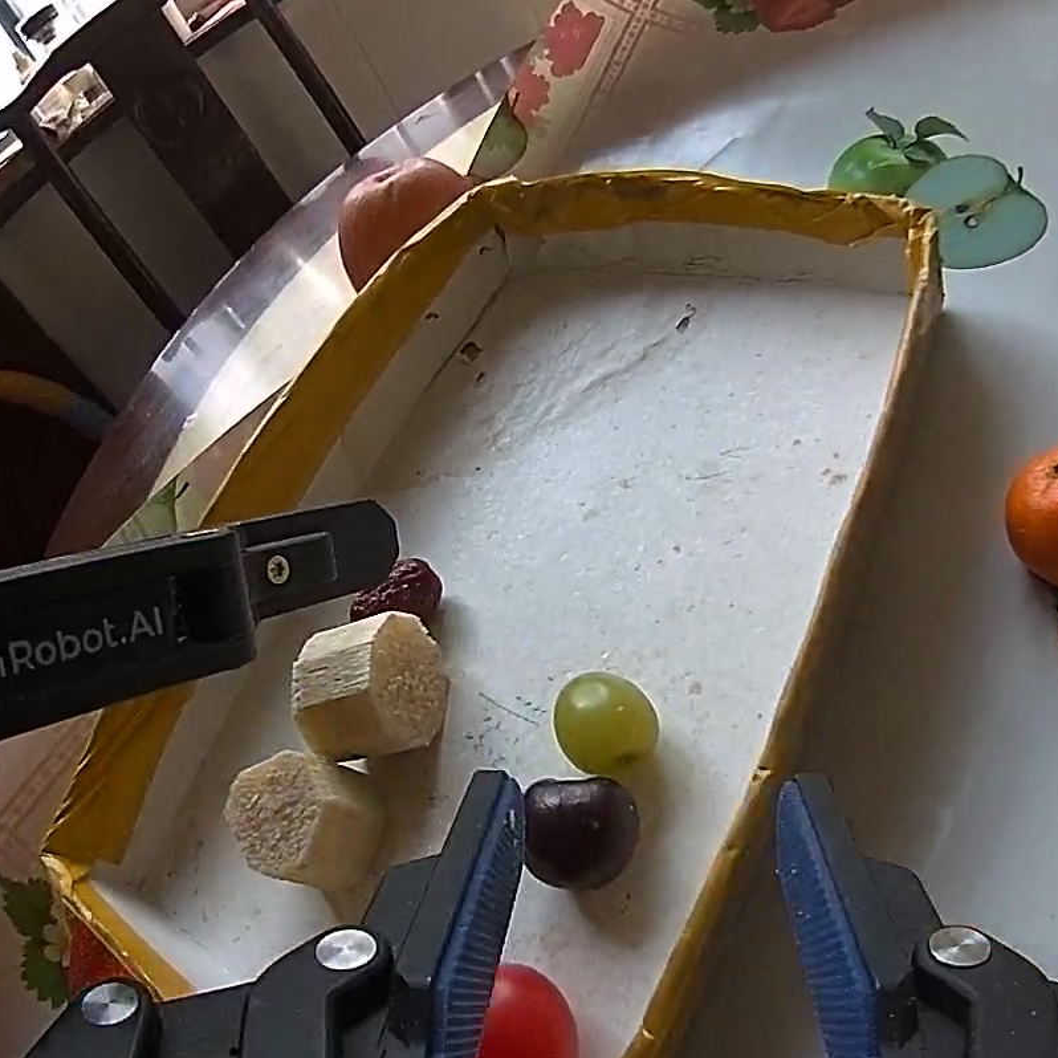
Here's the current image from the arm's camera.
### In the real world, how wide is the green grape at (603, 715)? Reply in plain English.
About 0.9 inches.

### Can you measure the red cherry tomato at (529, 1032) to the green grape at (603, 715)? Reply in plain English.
Straight line: 2.9 inches.

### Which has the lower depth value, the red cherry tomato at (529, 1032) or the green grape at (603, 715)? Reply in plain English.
The nearer one is the red cherry tomato.

